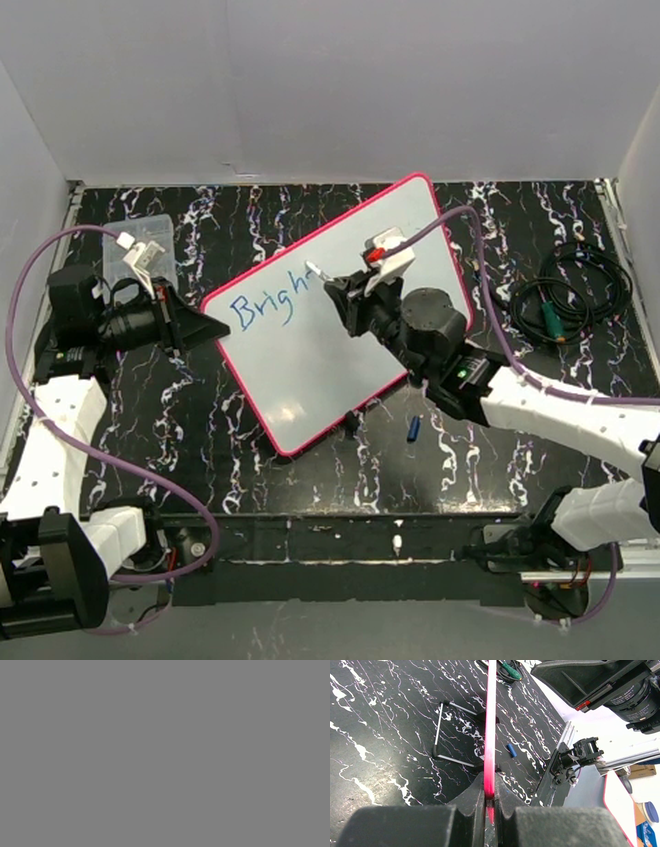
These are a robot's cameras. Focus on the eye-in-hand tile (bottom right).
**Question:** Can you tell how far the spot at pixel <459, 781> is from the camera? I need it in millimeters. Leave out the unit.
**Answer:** 368

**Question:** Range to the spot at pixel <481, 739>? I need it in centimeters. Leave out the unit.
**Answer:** 45.0

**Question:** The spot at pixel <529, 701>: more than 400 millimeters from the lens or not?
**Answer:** yes

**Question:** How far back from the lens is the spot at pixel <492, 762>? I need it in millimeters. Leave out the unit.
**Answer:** 97

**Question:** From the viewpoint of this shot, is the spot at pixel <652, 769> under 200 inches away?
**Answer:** yes

